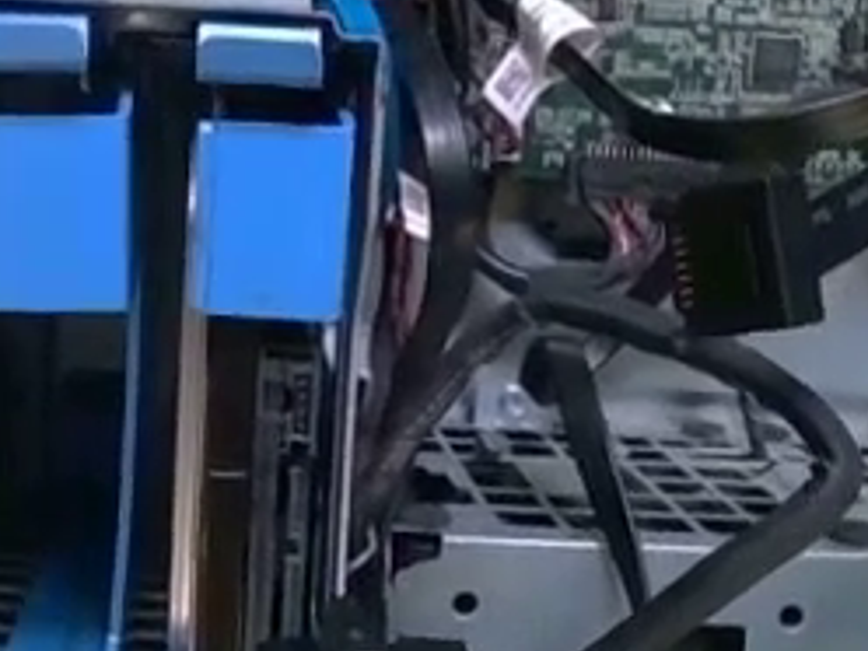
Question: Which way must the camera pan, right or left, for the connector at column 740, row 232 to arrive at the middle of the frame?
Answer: right

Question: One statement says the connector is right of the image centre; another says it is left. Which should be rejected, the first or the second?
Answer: the second

